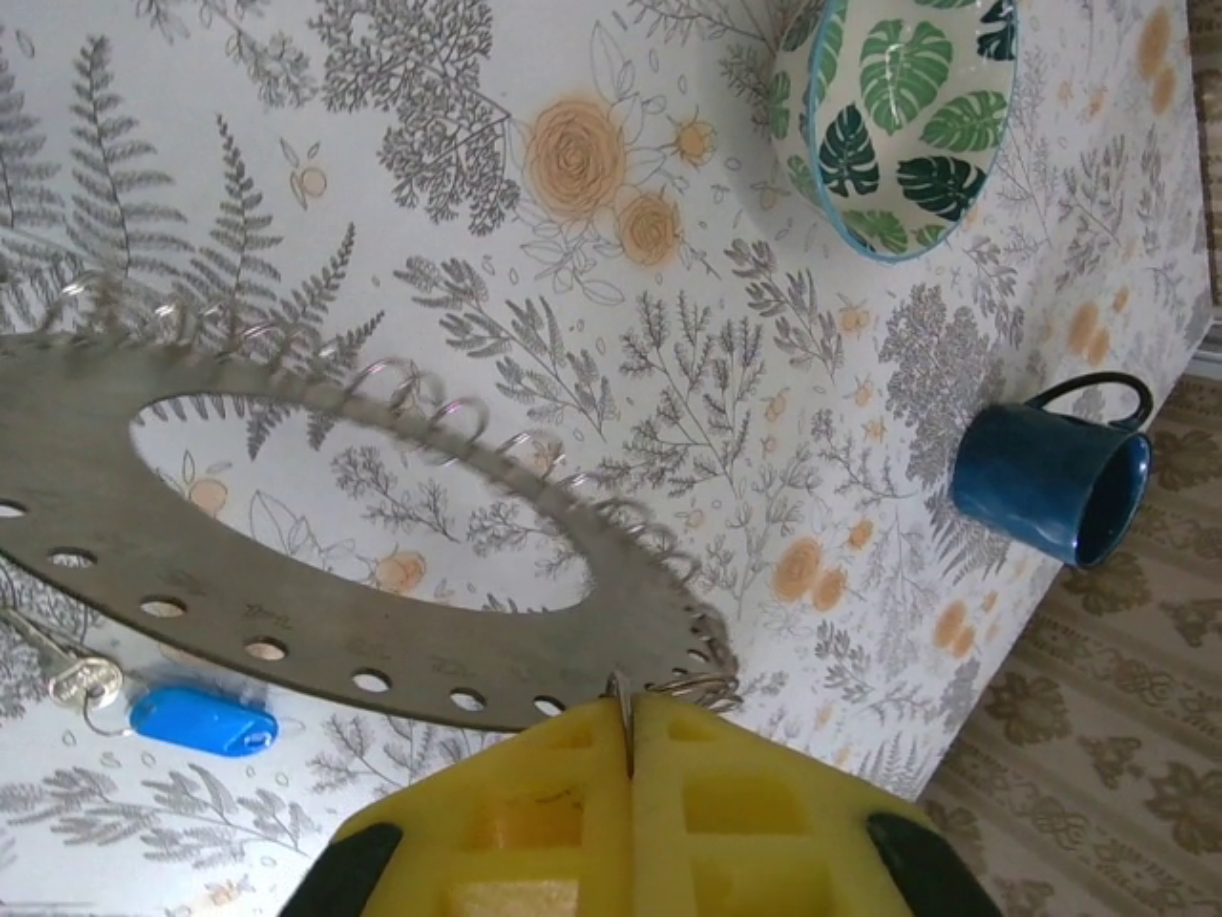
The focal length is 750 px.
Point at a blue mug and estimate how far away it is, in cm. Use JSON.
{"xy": [1051, 478], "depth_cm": 43.3}
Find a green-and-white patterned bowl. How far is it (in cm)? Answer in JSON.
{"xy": [888, 119], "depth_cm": 32.7}
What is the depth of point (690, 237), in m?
0.30
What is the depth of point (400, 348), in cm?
24.8
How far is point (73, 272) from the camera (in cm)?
19.1
